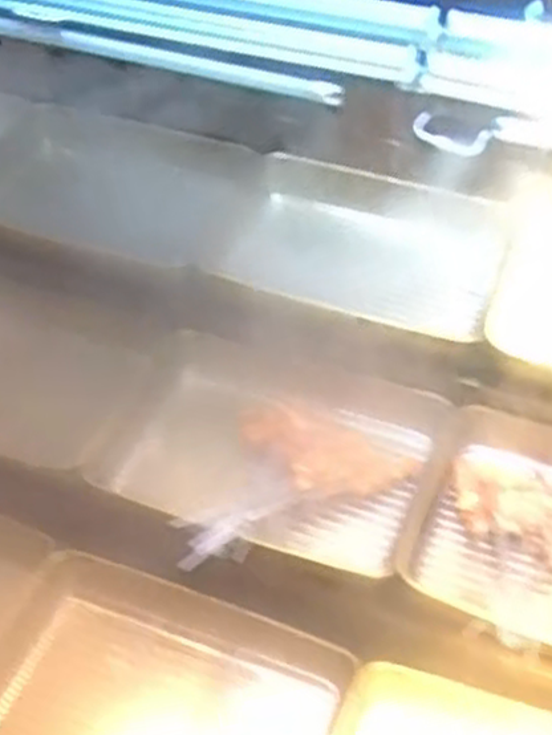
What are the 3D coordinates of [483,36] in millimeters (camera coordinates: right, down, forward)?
(266, -423, 1348)

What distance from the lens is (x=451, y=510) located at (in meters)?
1.051

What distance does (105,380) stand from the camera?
3.788 ft

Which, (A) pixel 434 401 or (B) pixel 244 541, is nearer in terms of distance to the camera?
(B) pixel 244 541

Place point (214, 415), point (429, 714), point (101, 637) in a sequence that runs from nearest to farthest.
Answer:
1. point (429, 714)
2. point (101, 637)
3. point (214, 415)

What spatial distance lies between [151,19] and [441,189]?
46.0 centimetres

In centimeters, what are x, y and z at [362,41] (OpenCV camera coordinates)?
(11.0, -41.6, 133.6)

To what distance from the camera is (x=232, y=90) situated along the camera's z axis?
129.9 cm

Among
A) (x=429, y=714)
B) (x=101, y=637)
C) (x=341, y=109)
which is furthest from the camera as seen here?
(x=341, y=109)

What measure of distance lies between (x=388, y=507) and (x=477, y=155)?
45.5cm

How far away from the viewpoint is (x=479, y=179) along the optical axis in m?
1.264

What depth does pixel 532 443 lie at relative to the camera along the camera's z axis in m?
1.100

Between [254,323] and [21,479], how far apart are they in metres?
0.326

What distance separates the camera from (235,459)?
3.482 ft

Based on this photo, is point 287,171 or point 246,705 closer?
point 246,705

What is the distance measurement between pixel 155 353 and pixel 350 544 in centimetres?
33.1

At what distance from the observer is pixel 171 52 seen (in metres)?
1.341

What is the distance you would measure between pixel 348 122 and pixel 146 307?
1.151 feet

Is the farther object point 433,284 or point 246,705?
point 433,284

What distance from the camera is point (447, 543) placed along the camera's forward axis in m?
1.025

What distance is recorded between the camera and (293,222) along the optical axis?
1369mm

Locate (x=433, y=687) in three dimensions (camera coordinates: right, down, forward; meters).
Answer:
(0.154, 0.312, 0.935)

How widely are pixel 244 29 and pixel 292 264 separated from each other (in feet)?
1.016
